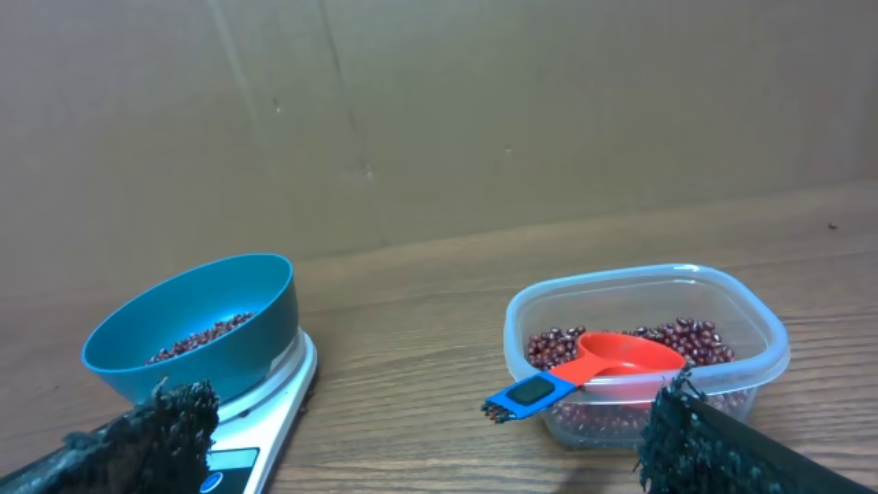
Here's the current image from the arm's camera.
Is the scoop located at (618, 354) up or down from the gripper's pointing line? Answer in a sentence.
In gripper coordinates, pointing straight at the scoop located at (618, 354) requires the gripper to move down.

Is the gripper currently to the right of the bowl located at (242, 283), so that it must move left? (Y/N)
Y

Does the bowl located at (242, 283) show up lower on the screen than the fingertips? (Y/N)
N.

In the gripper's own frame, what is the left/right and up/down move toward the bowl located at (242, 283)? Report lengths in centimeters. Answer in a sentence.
The in-plane displacement from the gripper axis to the bowl located at (242, 283) amounts to 19.6cm to the left and 14.8cm down.

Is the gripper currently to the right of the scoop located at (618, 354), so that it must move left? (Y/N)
N

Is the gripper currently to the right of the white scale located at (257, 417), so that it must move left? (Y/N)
Y

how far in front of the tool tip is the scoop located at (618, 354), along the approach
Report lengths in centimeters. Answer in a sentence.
Along the gripper's pointing direction, the scoop located at (618, 354) lies ahead of the fingertips by 15.7cm.

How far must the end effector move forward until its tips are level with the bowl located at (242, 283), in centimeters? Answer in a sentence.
Depth-wise, along the approach, the bowl located at (242, 283) lies in front of the fingers by 31.6cm.

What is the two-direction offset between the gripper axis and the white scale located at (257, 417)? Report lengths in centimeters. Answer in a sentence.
To line the gripper up with the white scale located at (257, 417) in its own frame, it should move 14.1cm to the left and 19.6cm down.

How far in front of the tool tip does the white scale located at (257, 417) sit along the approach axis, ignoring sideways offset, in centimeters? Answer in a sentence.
The axial distance from the jaws to the white scale located at (257, 417) is 18.7cm.

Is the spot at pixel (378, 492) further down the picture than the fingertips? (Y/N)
Y.

